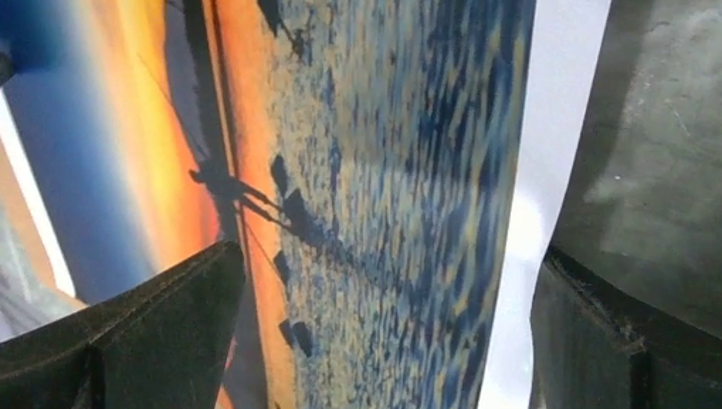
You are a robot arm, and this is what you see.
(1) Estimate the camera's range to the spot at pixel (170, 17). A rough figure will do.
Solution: It's roughly 19 cm from the lens.
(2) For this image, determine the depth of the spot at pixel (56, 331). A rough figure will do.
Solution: About 9 cm from the camera.
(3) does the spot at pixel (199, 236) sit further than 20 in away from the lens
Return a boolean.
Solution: False
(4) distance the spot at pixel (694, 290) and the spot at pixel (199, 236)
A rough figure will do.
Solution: They're about 18 cm apart.
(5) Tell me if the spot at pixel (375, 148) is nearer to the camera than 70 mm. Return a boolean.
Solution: False
